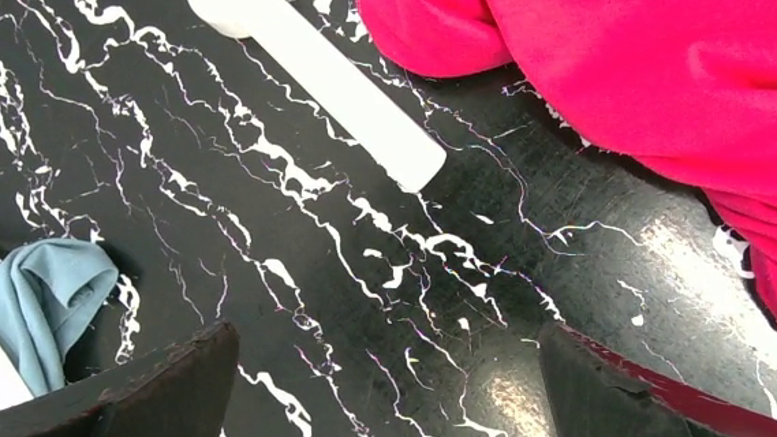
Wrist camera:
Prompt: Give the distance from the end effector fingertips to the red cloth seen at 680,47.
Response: 0.178 metres

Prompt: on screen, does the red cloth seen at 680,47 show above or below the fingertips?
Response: above

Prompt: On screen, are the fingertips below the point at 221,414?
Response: no

